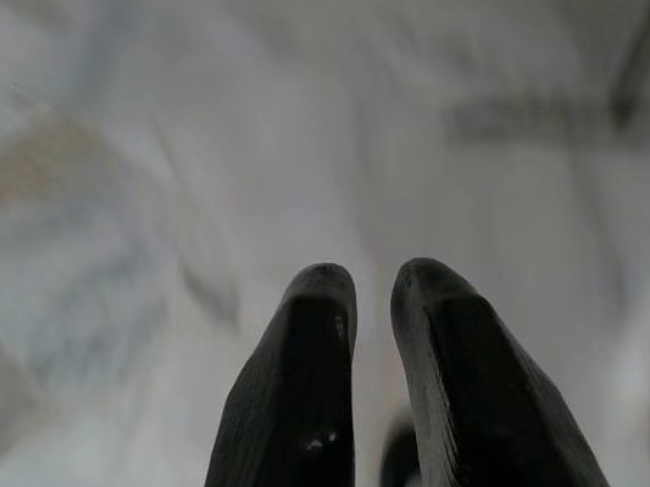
distance camera the spot at pixel 646,180
810 mm
Checking: how far is the spot at pixel 88,371 from the spot at pixel 94,388?
27 mm
camera to the spot at pixel 455,40 distance pls
848 mm
What distance separates the spot at pixel 455,40 from the spot at pixel 646,180?
399 mm
distance camera the spot at pixel 135,416
665 mm
